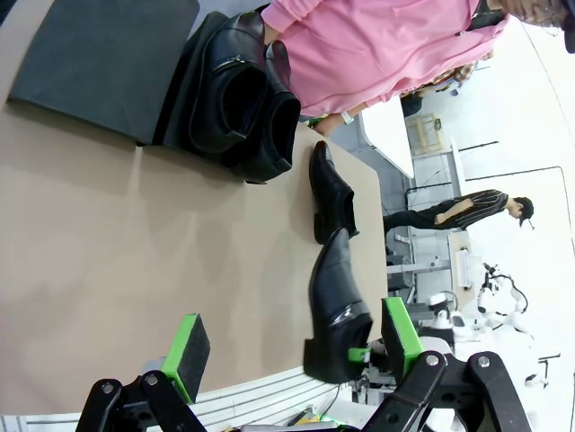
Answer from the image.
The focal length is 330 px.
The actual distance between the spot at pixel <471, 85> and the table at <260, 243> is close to 4.7 meters.
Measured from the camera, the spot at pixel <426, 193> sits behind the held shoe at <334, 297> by 3.9 meters.
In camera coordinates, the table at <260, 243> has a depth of 0.6 meters.
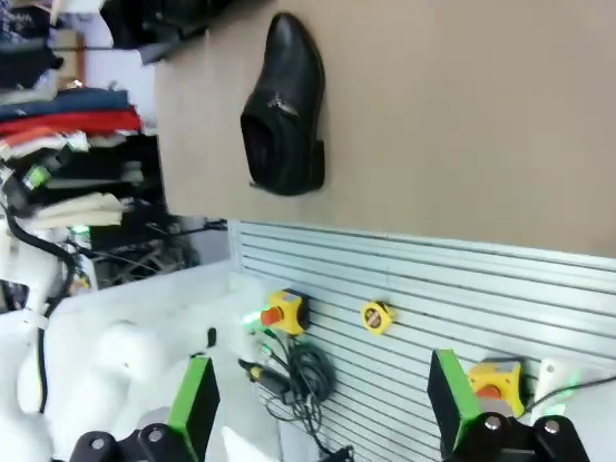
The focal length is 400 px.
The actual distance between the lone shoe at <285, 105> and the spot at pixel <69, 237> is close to 2.8 meters.
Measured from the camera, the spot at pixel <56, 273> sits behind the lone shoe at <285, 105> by 0.2 meters.
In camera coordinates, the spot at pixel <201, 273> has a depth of 2.2 meters.
